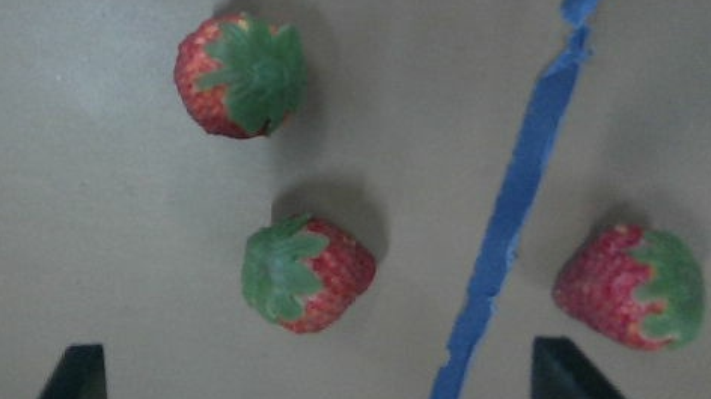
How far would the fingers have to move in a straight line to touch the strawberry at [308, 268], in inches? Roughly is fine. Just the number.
1
